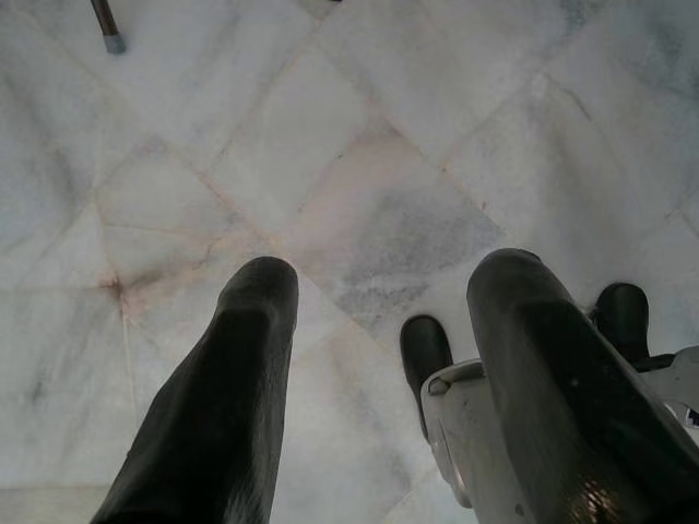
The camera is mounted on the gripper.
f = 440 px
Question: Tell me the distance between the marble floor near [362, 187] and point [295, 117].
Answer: About 13.9 cm

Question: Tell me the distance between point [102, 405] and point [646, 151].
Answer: About 87.5 cm

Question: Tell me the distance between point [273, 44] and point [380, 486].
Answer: About 65.7 cm

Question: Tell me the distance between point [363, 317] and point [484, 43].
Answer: About 42.3 cm

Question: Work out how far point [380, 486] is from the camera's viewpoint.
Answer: About 63.6 cm

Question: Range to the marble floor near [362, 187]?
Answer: About 62.8 cm

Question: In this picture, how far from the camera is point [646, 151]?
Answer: About 60.9 cm

